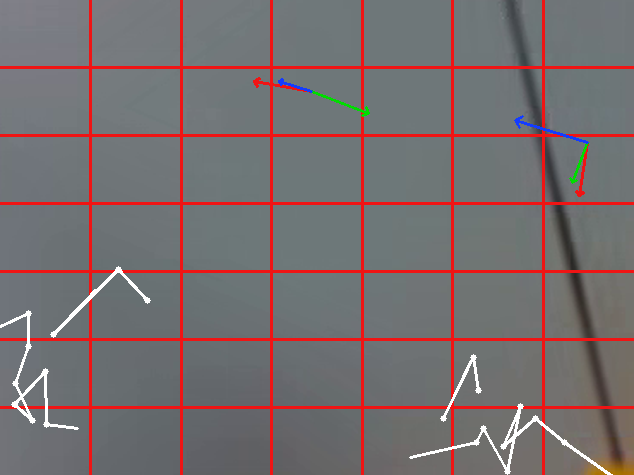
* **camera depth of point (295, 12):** 38.5 centimeters.
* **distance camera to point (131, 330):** 49.6 centimeters.
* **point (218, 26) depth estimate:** 40.2 centimeters.
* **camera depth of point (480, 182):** 38.6 centimeters.
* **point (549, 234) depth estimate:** 38.8 centimeters.
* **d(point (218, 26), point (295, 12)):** 3.4 centimeters.
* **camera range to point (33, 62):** 44.7 centimeters.
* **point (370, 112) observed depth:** 39.2 centimeters.
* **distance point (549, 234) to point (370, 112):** 8.2 centimeters.
